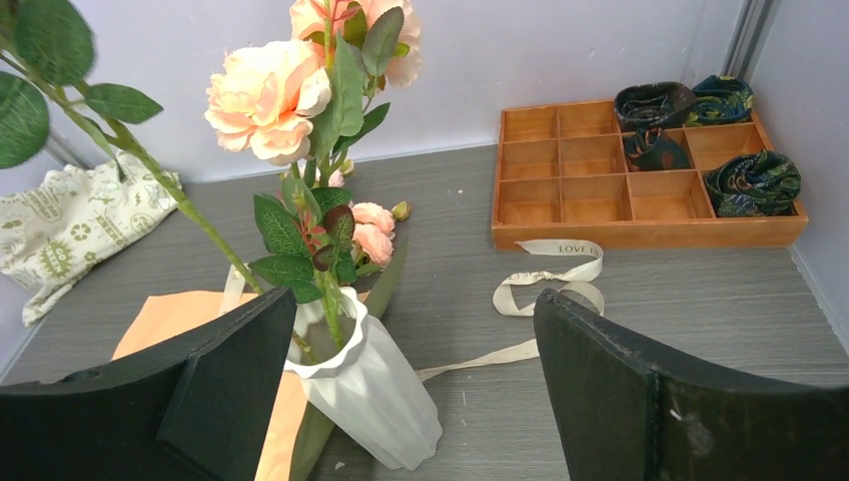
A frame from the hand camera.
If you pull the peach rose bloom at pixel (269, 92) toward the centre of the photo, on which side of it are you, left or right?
right
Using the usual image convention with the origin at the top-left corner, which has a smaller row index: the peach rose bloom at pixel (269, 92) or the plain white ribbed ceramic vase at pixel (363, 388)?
the peach rose bloom
